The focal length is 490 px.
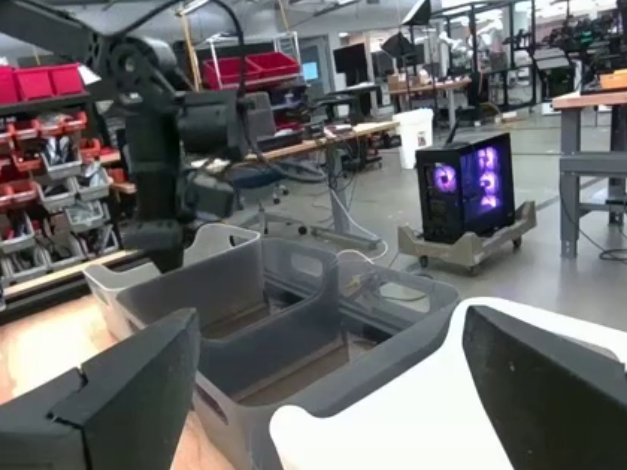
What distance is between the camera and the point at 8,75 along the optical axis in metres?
1.752

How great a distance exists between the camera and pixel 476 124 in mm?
4562

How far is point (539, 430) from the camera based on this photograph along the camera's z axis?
3.21 inches

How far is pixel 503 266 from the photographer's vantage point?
2.358 m

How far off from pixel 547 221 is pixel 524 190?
1.154ft

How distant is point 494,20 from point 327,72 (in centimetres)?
159.0

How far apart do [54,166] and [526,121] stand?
4.144 metres

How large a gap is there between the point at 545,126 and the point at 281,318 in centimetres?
478.1

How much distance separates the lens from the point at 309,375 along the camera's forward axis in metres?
0.464

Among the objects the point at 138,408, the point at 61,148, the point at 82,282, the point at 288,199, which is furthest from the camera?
the point at 288,199

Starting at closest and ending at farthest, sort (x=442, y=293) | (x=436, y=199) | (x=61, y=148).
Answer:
(x=442, y=293)
(x=61, y=148)
(x=436, y=199)

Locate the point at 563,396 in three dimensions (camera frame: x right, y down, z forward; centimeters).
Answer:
(3.8, 2.5, 7.5)

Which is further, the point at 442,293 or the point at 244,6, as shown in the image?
the point at 244,6

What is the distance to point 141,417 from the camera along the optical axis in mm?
72

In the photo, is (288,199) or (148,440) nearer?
(148,440)

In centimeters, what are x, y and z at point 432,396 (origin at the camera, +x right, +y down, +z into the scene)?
(6.9, 9.4, 28.5)

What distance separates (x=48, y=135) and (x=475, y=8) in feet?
13.150

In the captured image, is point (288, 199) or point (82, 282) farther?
point (288, 199)

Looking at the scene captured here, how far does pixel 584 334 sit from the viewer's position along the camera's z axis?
296 millimetres

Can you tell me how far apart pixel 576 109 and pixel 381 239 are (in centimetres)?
110.6

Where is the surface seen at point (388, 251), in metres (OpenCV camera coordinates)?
(0.391, 0.088, 2.580)

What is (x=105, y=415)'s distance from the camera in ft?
0.201

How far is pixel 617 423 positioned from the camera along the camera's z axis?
0.065 metres
